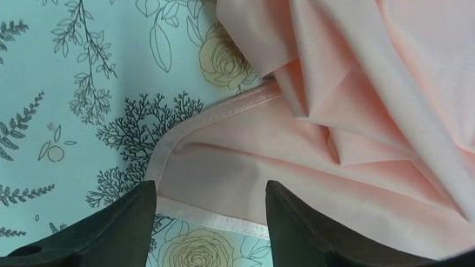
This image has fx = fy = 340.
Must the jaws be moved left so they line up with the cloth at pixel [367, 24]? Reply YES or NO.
NO
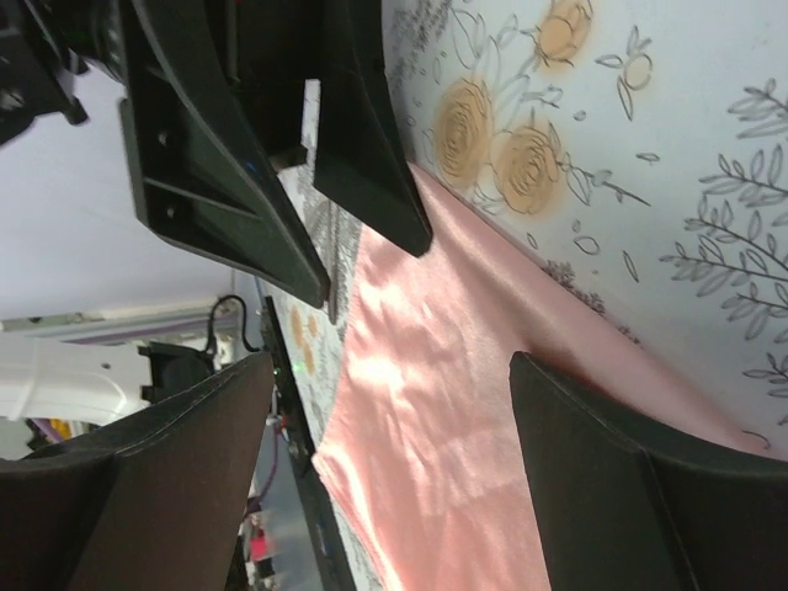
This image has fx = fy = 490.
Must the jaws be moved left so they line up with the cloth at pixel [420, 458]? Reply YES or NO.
NO
